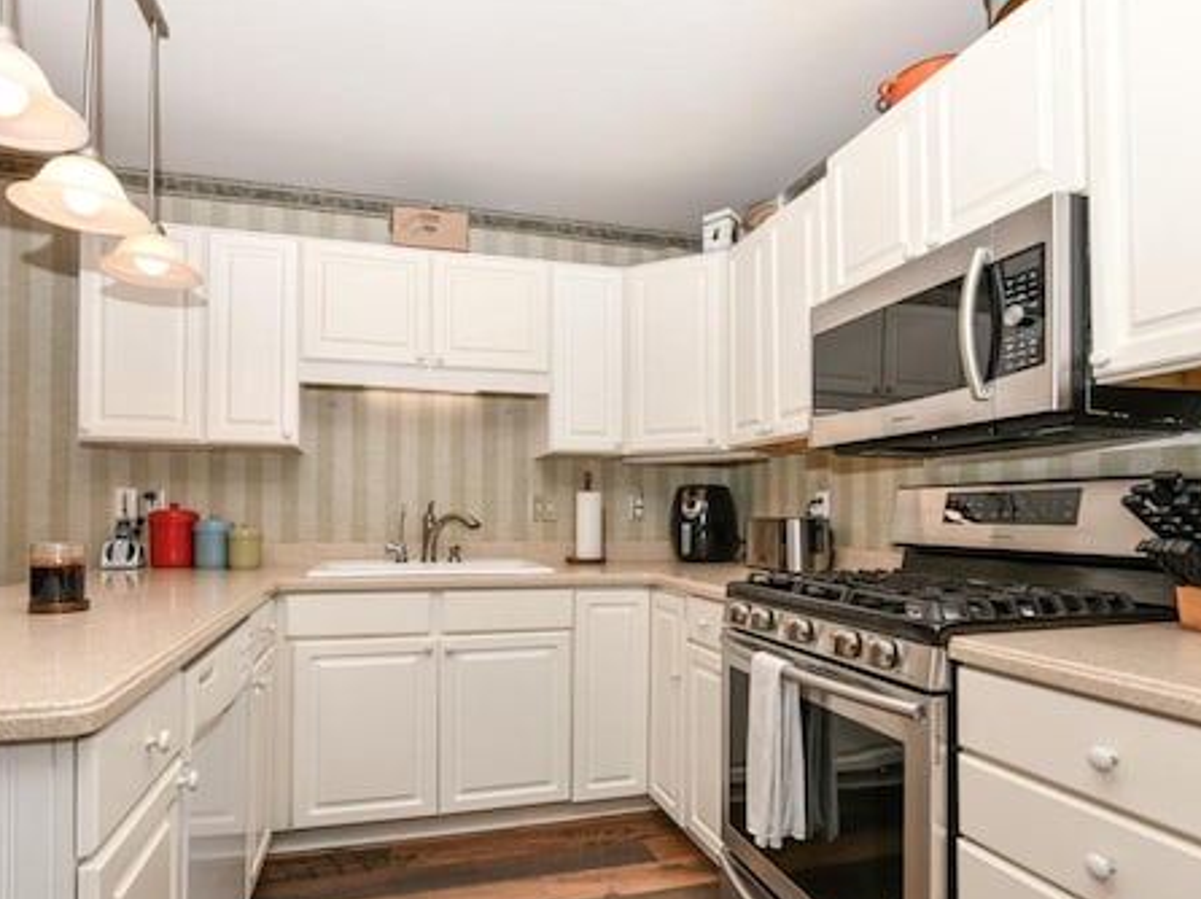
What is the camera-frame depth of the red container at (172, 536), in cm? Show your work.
Edges: (172, 503), (172, 569)
Actual size across the line of sight ≈ 25.2 cm
Size in the image = 569 - 503 = 66 px
Focal length ≈ 760 px
Depth = focal length × actual size / size in the image = 760 × 25.2 / 66 = 290.2 cm
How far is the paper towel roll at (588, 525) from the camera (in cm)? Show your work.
Edges: (589, 489), (588, 562)
Actual size across the line of sight ≈ 30.9 cm
Size in the image = √((589 - 588)² + (562 - 489)²) = 73 px
Depth = focal length × actual size / size in the image = 760 × 30.9 / 73 = 321.7 cm
